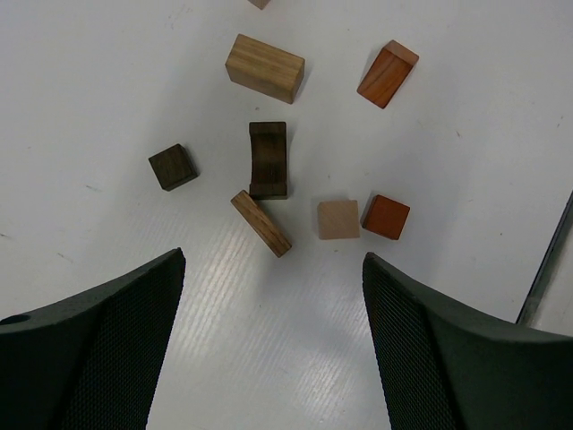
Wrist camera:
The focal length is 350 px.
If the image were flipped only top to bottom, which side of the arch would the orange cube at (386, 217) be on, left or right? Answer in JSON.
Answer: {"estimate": "right"}
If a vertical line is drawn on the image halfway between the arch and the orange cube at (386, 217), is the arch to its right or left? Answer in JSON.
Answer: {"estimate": "left"}
